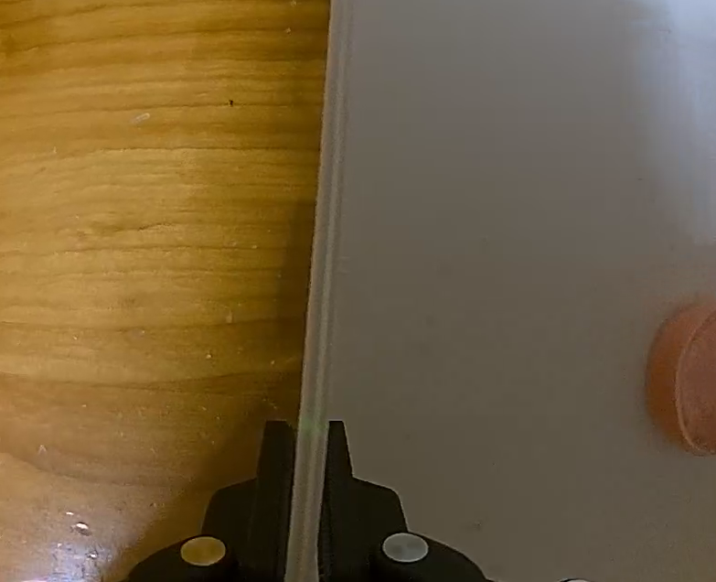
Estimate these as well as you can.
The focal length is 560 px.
### Give me the range from the camera to the white bin at (526, 140). [cm] Just the number.
15.9

### What is the depth value of point (441, 26) in cm? Just the number.
15.8

### Distance of the wooden desk at (5, 196) from camera < 32 cm?
Yes

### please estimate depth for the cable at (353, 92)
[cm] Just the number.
Can't see any cable

### Find the depth of point (251, 373). [cm] Just the number.
15.1

